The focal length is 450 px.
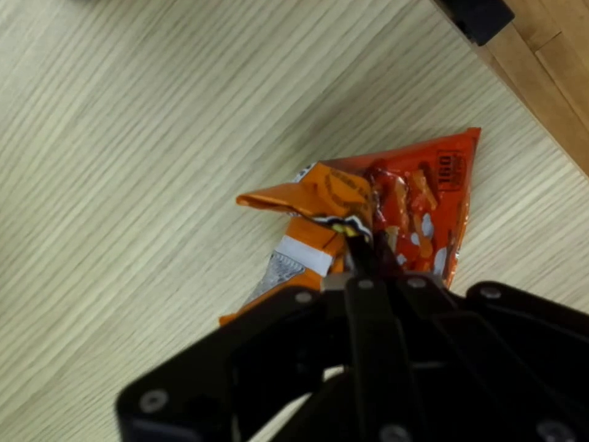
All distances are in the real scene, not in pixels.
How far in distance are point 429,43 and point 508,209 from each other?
8.8 centimetres

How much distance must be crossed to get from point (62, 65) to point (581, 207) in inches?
10.26

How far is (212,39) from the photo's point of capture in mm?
208

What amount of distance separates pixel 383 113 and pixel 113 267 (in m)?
0.16

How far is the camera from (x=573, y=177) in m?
0.21

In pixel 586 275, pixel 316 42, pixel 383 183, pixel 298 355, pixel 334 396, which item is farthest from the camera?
pixel 586 275

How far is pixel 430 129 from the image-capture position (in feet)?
0.70

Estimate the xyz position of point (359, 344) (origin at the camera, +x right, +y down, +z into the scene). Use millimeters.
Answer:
(13, 25, 92)

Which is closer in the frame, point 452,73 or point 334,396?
point 334,396

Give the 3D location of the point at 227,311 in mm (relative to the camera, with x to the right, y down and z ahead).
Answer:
(-37, 49, 244)

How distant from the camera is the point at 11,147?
22.8cm

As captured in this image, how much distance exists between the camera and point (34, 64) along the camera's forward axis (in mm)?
216

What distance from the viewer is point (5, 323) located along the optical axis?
0.837 feet

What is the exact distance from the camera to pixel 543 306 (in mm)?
115

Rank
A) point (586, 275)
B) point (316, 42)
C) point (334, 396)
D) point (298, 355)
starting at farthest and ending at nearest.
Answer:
point (586, 275) → point (316, 42) → point (298, 355) → point (334, 396)

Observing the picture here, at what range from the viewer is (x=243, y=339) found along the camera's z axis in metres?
0.10

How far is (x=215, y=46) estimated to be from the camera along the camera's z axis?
0.21 meters

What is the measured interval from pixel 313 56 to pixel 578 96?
0.90 meters

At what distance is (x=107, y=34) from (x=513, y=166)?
8.01 inches

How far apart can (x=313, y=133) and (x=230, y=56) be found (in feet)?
0.17

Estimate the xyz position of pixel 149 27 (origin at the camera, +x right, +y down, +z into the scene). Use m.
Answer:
(-0.068, -0.091, 0.208)

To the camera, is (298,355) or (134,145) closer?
(298,355)

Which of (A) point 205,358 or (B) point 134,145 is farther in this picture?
(B) point 134,145
